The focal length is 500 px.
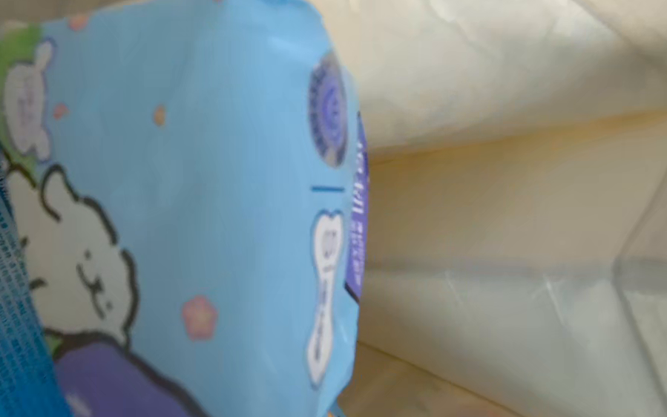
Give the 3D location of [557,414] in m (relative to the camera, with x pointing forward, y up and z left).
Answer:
(0.152, -0.050, -0.055)

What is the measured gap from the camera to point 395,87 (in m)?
0.129

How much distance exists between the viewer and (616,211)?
13.3 centimetres

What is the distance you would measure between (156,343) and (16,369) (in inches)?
5.17

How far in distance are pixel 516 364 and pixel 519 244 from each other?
0.103 ft

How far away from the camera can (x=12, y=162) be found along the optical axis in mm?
61

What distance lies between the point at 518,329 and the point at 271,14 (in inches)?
4.42

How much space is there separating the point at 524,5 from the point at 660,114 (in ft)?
0.167

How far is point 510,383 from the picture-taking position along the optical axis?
158mm

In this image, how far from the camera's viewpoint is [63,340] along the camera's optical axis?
0.199ft

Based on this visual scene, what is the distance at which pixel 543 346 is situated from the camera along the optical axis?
14.3 cm

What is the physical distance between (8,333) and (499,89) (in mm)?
164

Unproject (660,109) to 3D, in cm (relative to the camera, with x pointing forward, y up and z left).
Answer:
(13.8, 2.3, -7.4)

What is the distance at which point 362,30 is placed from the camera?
115 mm

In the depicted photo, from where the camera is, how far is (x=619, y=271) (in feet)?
0.412

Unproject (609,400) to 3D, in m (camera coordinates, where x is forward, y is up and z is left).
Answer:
(0.139, -0.041, -0.061)

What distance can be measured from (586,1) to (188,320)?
9.7 cm

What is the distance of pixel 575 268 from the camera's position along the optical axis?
13.2 centimetres
